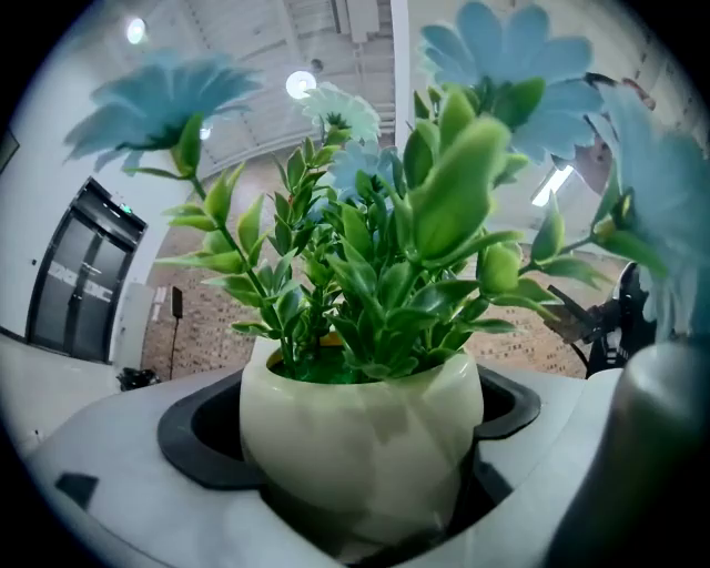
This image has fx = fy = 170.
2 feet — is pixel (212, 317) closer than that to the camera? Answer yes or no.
no

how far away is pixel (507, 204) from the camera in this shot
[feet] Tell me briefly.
The distance from the camera to pixel (507, 204) is 7.5 feet.

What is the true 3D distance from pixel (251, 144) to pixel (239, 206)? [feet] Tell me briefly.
Between pixel (251, 144) and pixel (239, 206), the distance is 8.2 feet.

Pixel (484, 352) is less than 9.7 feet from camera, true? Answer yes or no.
yes

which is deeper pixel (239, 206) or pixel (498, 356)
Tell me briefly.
Of pixel (239, 206) and pixel (498, 356), the camera is farther from pixel (239, 206).

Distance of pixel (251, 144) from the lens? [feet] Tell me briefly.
Looking through the camera, pixel (251, 144) is about 10.5 feet away.

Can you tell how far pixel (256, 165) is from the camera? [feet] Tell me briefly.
Pixel (256, 165) lies at roughly 9.8 feet from the camera.

